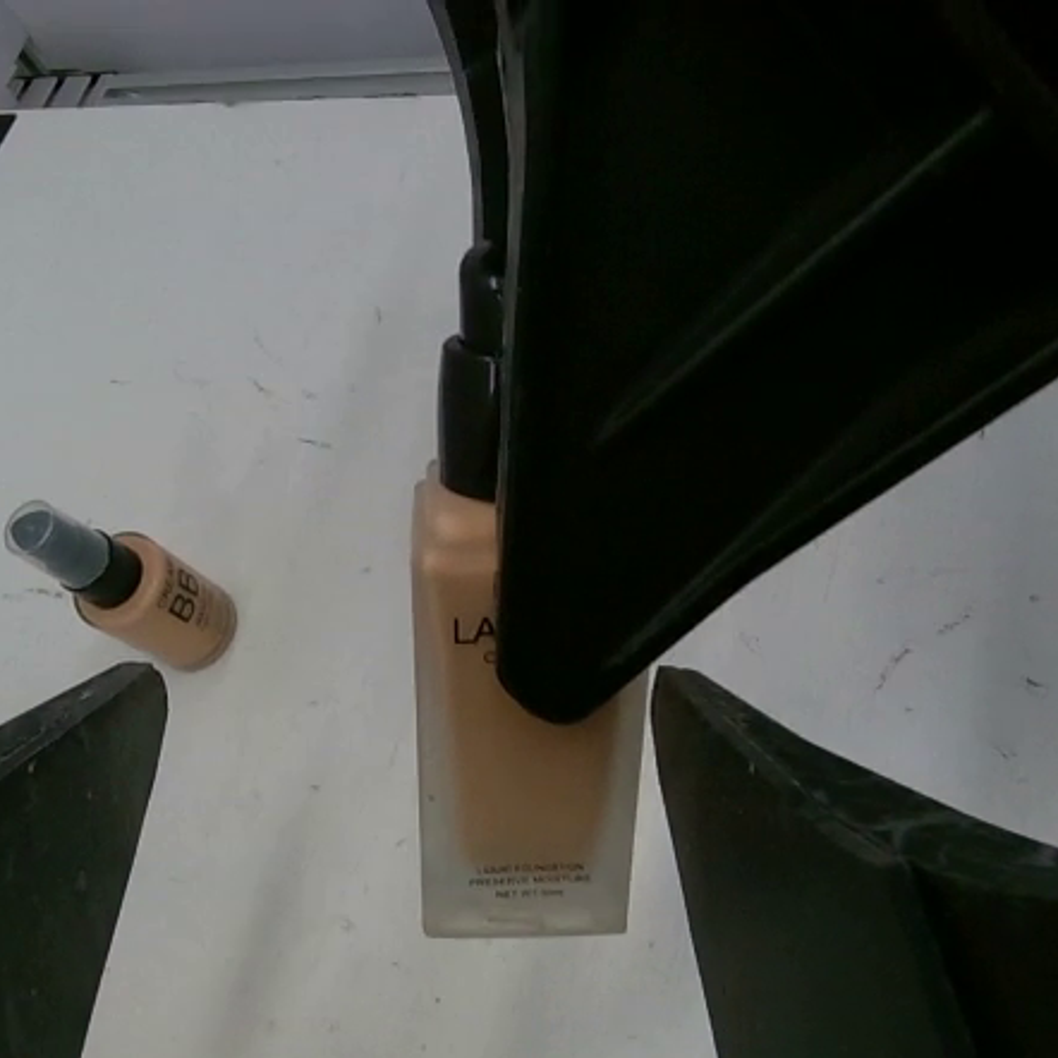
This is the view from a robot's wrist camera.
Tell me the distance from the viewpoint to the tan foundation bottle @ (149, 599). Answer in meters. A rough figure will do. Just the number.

0.32

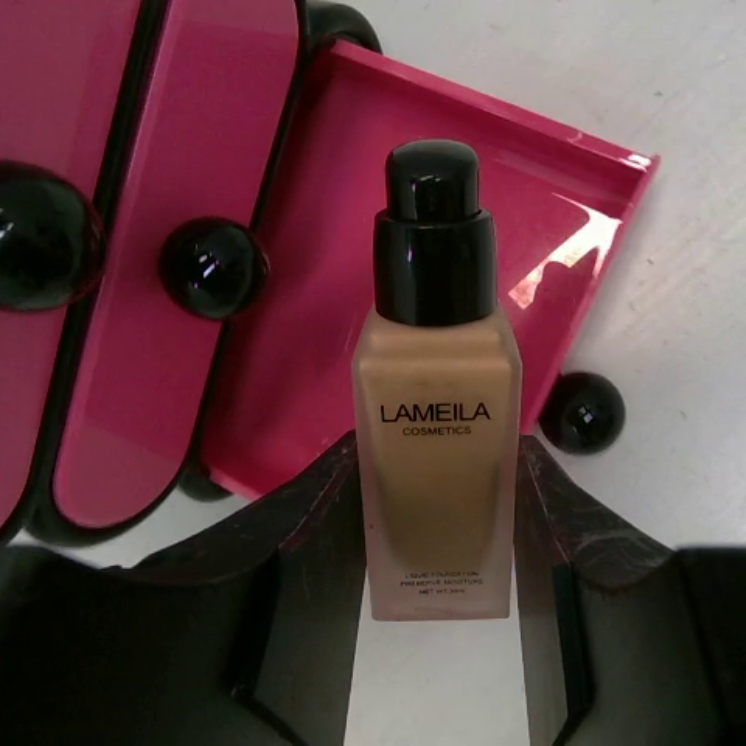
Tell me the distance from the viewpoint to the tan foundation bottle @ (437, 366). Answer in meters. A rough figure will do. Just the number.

0.11

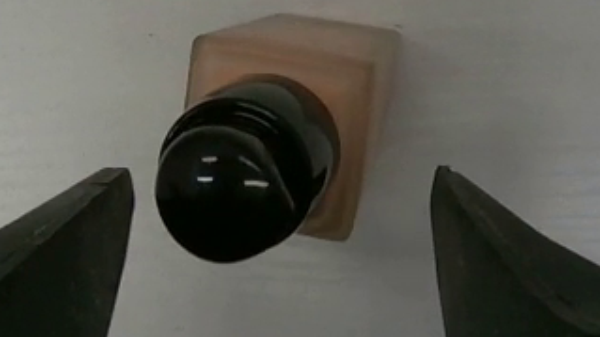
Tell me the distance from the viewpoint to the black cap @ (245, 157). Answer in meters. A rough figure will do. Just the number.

0.09

